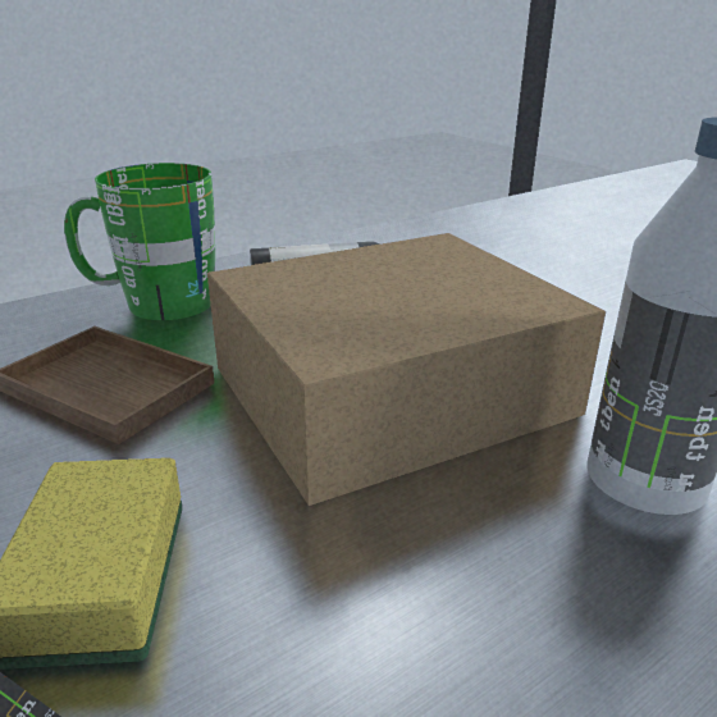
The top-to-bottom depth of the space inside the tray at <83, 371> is 0.4 inches.
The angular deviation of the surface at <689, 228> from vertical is 27°.
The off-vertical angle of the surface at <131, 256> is 5°.
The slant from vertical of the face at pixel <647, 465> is 0°.
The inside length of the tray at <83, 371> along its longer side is 4.4 inches.
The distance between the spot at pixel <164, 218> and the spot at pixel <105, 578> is 12.0 inches.
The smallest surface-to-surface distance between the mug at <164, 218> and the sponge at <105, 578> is 8.7 inches.
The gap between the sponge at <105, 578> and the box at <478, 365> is 2.3 inches.
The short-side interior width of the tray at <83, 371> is 3.0 inches.
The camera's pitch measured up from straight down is 61°.
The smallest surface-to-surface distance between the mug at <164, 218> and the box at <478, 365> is 3.4 inches.
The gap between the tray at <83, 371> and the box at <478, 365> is 0.3 inches.
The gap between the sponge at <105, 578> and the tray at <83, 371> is 2.2 inches.
